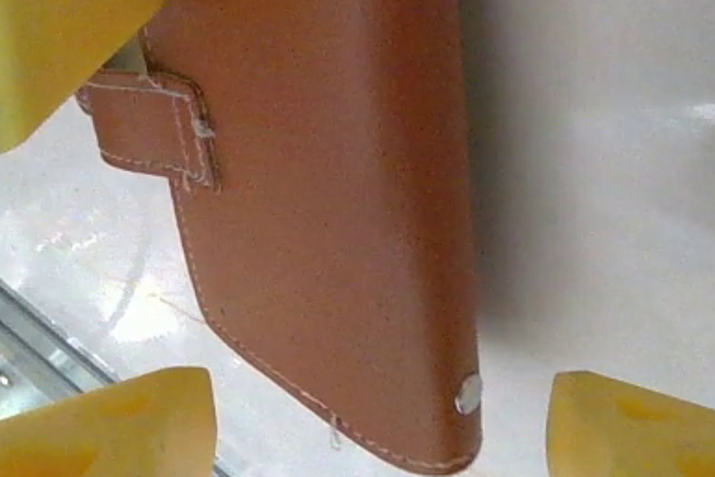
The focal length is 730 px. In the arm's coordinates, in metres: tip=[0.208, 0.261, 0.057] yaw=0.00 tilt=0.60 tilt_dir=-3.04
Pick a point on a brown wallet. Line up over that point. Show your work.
Brown wallet: pixel (294, 103)
Going straight down, the gripper lands at: (468, 300)
Error right in the image ≈ -0.030 m
Error up in the image ≈ 0.026 m
Image right, in the arm's axes = (cos(yaw), sin(yaw)) = (cos(0.00), sin(0.00)) = (1.000, 0.000)
Image up, in the arm's axes = (-sin(yaw), cos(yaw)) = (0.000, 1.000)
Move = error right · image right + error up · image up = -0.030 · (1.000, 0.000) + 0.026 · (0.000, 1.000) = (-0.030, 0.026) m
Target = tip + move = (0.208, 0.261) + (-0.030, 0.026) = (0.178, 0.287) m
Length of the move = √((-0.030)² + 0.026²) = 0.040 m
Lined up before moving (within 0.02 m)? 0.040 ≥ 0.02, so no
